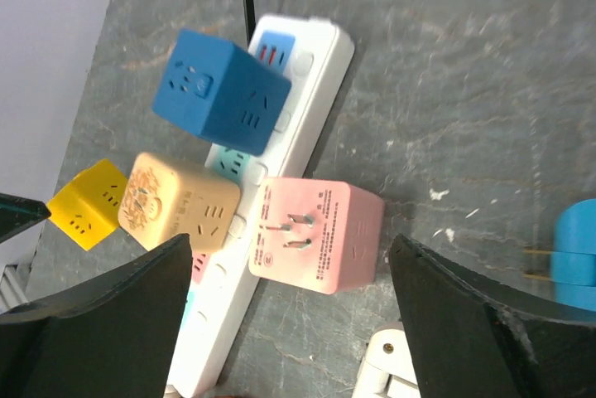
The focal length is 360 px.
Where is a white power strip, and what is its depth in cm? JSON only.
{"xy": [324, 47], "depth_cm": 23.9}
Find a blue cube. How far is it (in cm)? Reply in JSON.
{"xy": [222, 91], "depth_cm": 21.0}
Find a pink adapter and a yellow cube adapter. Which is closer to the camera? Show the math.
Pink adapter: at (314, 249), depth ~ 19.2 cm
Yellow cube adapter: at (83, 206), depth ~ 33.6 cm
Depths: 19.2 < 33.6
Closer: pink adapter
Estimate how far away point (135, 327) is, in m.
0.095
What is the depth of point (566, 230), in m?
0.166
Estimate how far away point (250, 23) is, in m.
0.294
